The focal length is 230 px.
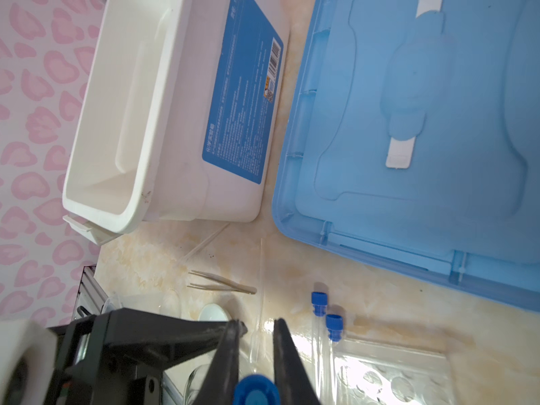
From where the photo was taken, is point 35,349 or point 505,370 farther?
point 505,370

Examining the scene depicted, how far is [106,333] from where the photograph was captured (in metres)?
0.122

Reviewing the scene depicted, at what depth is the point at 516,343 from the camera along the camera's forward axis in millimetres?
163

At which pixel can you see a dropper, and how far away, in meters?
(261, 280), 0.287 meters

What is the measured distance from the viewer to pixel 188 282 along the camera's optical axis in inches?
14.47

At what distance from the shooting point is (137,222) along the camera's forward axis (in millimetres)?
158

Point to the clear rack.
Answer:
(388, 379)

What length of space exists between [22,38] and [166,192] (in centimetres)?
69.9

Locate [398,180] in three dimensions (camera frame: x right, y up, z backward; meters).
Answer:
(0.115, 0.018, -0.214)

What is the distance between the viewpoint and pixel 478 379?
0.557 ft

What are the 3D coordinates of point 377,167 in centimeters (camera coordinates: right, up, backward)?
(10.2, 3.1, -22.6)

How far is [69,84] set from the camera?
57.7 cm

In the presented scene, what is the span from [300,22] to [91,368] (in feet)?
1.322

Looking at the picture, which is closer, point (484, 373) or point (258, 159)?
point (484, 373)

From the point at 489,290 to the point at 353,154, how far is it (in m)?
0.144

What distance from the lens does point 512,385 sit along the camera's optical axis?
0.530 ft

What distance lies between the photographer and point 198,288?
1.148 ft

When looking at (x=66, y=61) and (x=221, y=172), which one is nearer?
(x=221, y=172)

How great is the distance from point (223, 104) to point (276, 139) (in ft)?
0.331
